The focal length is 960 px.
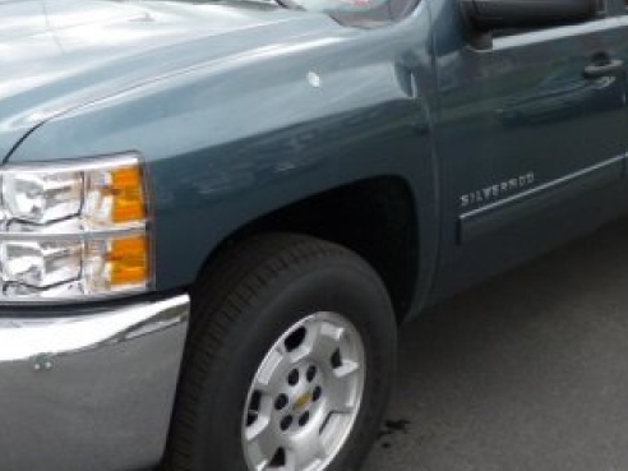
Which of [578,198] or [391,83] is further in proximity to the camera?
[578,198]

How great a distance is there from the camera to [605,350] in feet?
12.7

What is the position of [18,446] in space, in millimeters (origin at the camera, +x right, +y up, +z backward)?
(-621, -441, -2013)

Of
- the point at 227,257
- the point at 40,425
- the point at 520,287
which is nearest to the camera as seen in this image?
the point at 40,425

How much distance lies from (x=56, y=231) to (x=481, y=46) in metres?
1.51

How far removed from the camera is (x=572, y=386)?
11.7ft

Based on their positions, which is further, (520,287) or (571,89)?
(520,287)

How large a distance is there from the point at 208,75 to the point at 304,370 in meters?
0.84

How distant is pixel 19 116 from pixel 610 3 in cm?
245

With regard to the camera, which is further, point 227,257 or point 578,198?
point 578,198

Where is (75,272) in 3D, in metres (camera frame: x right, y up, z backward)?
(-0.50, -0.08, -1.99)

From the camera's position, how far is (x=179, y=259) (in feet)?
6.90

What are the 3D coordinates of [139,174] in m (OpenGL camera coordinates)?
(-0.37, 0.13, -2.02)

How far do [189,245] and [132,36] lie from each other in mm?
745

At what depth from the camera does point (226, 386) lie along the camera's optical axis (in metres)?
2.26

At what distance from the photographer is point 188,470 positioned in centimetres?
228

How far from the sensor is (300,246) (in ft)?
8.12

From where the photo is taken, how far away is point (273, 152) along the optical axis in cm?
228

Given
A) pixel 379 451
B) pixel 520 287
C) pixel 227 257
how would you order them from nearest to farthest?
pixel 227 257 → pixel 379 451 → pixel 520 287

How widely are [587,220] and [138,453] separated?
7.12 feet

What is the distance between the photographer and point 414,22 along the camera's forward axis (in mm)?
2729

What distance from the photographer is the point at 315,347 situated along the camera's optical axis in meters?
2.57

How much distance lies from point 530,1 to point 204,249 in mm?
1257
